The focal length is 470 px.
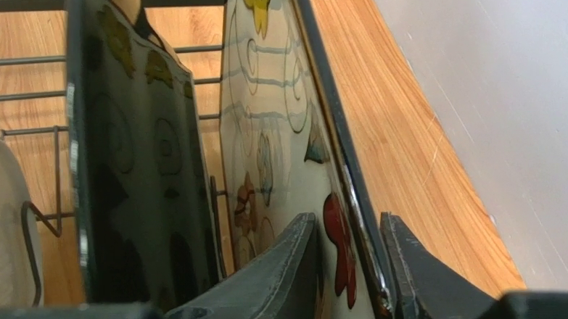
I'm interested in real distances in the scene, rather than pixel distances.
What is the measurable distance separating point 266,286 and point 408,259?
0.03m

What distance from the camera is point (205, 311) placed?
0.08 metres

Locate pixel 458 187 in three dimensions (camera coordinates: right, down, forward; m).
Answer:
(0.144, 0.023, 0.368)

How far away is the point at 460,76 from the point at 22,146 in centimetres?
32.1

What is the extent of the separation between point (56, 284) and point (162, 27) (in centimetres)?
21.3

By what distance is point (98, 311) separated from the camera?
37 mm

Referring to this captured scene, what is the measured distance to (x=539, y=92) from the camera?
0.918ft

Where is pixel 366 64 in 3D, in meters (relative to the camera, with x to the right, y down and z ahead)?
(0.075, -0.085, 0.413)

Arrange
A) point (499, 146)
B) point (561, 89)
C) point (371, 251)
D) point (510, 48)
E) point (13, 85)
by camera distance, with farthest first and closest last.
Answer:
point (13, 85)
point (499, 146)
point (510, 48)
point (561, 89)
point (371, 251)

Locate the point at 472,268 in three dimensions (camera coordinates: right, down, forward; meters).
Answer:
(0.144, 0.083, 0.339)

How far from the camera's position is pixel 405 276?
0.298 feet

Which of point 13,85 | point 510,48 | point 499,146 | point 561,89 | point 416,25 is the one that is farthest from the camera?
point 416,25

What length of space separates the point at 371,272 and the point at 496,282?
0.28 meters

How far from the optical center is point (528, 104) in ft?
0.95

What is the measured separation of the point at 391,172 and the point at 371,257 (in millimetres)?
272

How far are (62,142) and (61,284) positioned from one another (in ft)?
0.33

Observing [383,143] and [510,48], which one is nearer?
[510,48]

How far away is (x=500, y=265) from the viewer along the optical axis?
1.123 feet

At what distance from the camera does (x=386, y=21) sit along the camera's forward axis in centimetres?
43.5

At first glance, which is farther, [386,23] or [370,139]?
[386,23]

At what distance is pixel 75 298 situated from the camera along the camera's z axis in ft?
1.00

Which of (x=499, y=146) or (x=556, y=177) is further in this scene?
(x=499, y=146)

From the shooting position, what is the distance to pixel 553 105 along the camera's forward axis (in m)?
0.27
